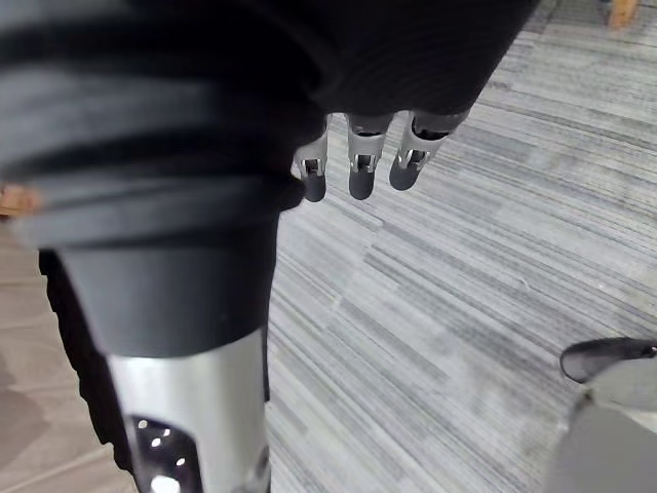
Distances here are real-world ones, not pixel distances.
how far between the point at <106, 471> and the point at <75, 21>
About 1051 millimetres.

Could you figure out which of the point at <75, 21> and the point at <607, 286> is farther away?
The point at <607, 286>.

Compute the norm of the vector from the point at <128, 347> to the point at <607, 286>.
About 616 millimetres.

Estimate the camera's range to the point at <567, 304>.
About 483 millimetres.

